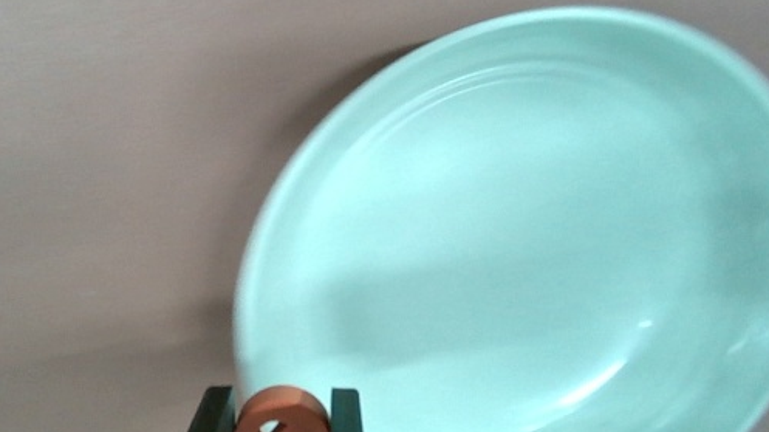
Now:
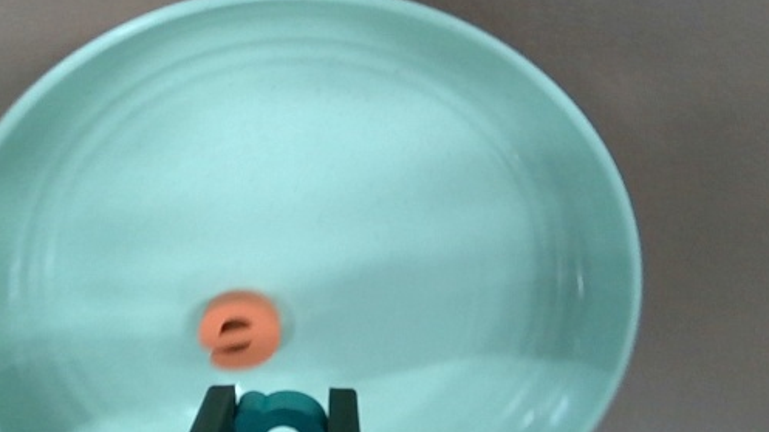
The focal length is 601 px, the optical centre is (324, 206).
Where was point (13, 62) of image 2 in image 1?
[282, 91]
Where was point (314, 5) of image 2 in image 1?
[562, 25]
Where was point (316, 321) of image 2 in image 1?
[524, 306]
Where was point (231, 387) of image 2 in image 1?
on the gripper
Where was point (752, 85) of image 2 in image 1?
out of view
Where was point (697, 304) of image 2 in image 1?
out of view
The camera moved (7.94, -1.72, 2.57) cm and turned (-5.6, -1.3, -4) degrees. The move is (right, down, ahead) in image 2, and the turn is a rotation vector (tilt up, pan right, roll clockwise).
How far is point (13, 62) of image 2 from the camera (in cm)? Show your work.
Same point in image 1: (282, 91)
Lens distortion: small
Without the rotation = (282, 91) rotated by (5.6, 1.3, 4) degrees = (305, 27)
Disparity in x = 305 - 13 = 292 px
Pixels from centre = 305 - 324 = -19 px
Depth = (focal length * move right - pixels from centre * move ahead) / disparity = (601 * 7.94 - (-19) * 2.57) / 292 = (4771.94 - (-48.83)) / 292 = 4820.77 / 292 = 16.5 cm
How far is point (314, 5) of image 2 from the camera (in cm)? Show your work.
Same point in image 1: (562, 25)
Lens distortion: small
Without the rotation = (562, 25) rotated by (5.6, 1.3, 4) degrees = (601, -25)
Disparity in x = 601 - 314 = 287 px
Pixels from centre = 601 - 324 = 277 px
Depth = (focal length * move right - pixels from centre * move ahead) / disparity = (601 * 7.94 - 277 * 2.57) / 287 = (4771.94 - 711.89) / 287 = 4060.05 / 287 = 14.1 cm
